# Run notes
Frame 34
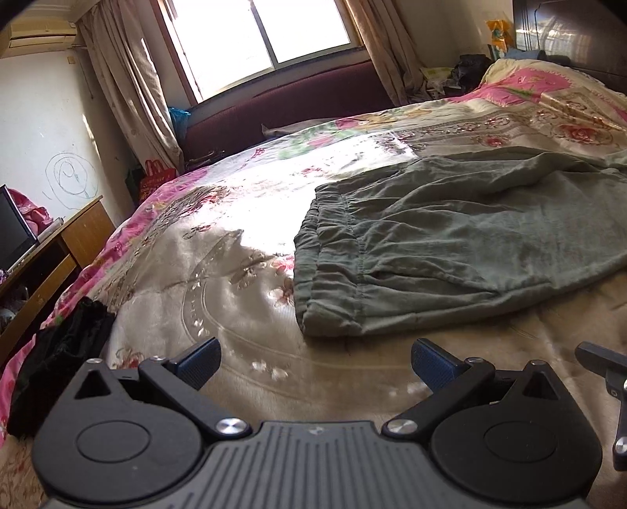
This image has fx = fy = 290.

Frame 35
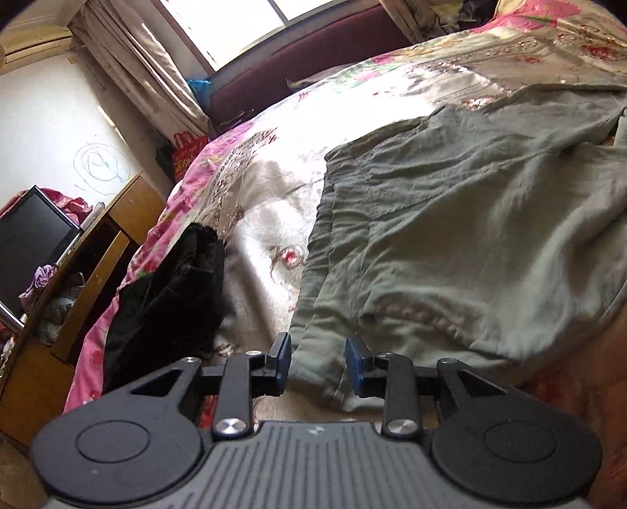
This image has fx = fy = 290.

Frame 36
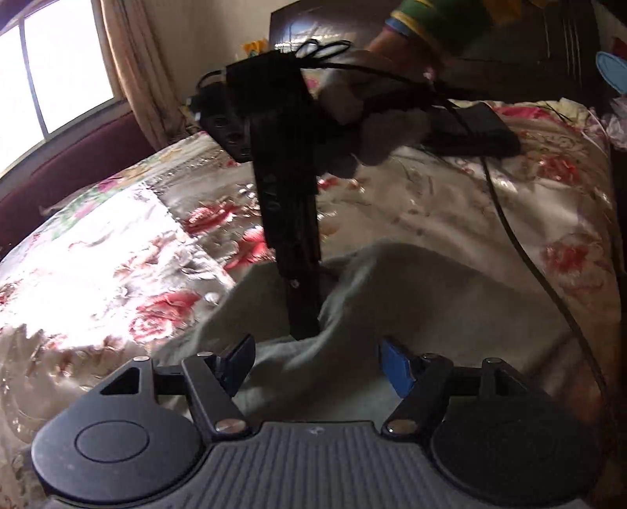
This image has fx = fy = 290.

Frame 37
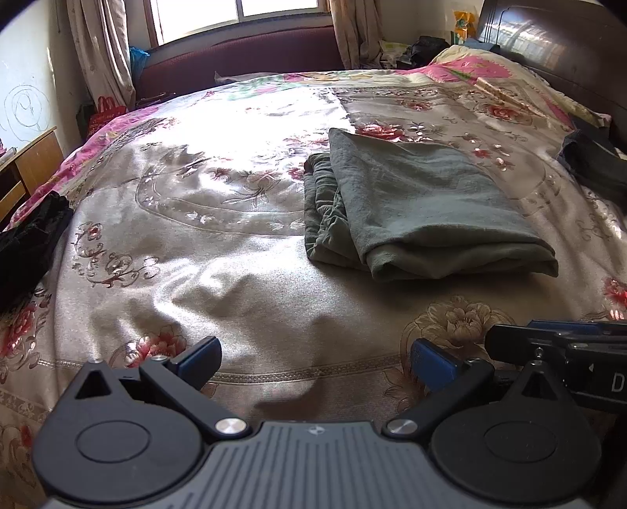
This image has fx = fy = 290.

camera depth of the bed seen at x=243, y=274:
226 millimeters
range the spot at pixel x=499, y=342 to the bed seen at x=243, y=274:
184 millimeters
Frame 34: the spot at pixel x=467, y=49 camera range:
1472 millimeters
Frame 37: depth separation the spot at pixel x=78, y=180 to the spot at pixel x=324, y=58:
1269 millimeters
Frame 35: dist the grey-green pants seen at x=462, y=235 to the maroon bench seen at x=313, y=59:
2172 millimeters
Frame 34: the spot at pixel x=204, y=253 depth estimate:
408 millimeters
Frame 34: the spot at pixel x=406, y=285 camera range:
224 millimeters
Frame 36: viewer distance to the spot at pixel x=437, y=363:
93 millimeters
